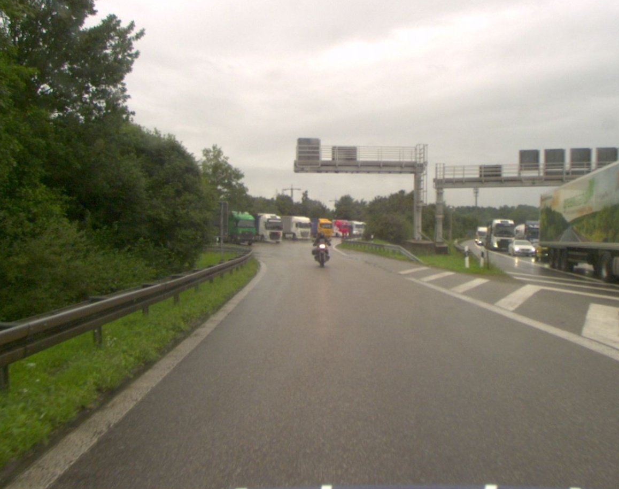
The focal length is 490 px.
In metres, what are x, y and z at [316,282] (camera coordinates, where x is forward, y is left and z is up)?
(17.05, -0.28, -1.32)

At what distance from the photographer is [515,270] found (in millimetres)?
19539

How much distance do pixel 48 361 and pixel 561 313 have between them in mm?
8307

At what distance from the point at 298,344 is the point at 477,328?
9.47 ft

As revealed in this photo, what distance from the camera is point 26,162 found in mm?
13084

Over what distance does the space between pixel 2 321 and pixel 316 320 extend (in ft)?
22.1

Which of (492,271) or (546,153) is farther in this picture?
(546,153)

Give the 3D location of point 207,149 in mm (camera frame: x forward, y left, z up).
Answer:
(55068, 11361, 10669)

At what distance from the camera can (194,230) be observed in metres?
22.5

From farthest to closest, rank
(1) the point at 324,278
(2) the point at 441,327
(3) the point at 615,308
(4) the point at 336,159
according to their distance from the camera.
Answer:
(4) the point at 336,159
(1) the point at 324,278
(3) the point at 615,308
(2) the point at 441,327

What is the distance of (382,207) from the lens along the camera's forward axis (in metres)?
55.1

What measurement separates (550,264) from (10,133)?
23.6 metres

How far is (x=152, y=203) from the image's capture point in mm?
21991

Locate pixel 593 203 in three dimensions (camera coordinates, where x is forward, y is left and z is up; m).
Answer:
(17.62, -10.55, 1.51)

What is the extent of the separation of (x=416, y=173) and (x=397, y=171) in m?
1.35

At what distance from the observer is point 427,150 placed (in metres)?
32.2

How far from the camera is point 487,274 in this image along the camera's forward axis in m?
17.2

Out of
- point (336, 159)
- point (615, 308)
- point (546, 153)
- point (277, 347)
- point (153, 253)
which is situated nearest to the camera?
point (277, 347)

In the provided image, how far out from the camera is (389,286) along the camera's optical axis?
14259 mm

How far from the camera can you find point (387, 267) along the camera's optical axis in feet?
70.0

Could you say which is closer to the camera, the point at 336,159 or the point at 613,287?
the point at 613,287

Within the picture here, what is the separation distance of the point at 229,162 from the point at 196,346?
50355 mm

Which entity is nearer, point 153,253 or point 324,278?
point 324,278
